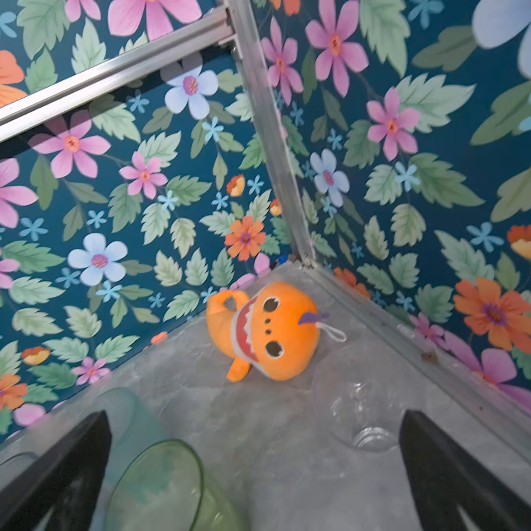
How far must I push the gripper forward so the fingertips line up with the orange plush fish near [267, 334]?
Along where the gripper points, the separation between its tips and the orange plush fish near [267, 334] is 24 cm.
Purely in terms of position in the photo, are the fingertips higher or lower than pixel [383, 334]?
In the photo, the fingertips appear lower than pixel [383, 334].
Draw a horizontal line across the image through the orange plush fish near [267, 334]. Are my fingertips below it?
Yes.
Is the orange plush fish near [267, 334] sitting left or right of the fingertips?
To reach the orange plush fish near [267, 334], the hand has to go right.
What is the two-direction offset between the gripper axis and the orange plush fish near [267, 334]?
To center the orange plush fish near [267, 334] on the tool axis, the gripper moves 2 cm to the right and 16 cm down.
